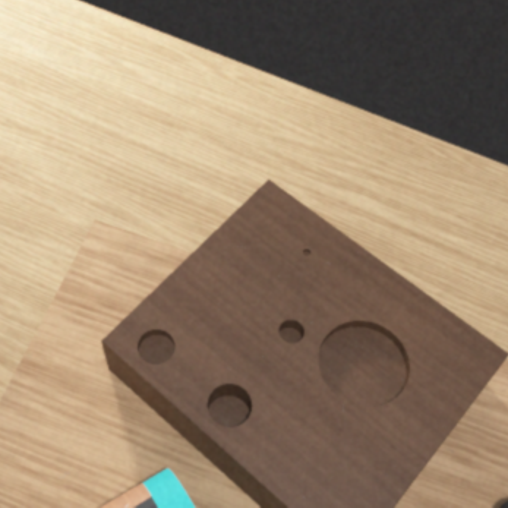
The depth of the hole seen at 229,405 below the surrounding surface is 20mm.
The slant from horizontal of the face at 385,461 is 0°.
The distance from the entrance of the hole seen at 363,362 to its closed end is 9mm.
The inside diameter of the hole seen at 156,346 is 21mm.
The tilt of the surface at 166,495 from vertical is 61°.
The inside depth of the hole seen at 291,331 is 12mm.
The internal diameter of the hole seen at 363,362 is 50mm.
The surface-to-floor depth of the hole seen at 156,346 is 8mm.
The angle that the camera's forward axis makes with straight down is 29°.
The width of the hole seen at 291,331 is 14mm.
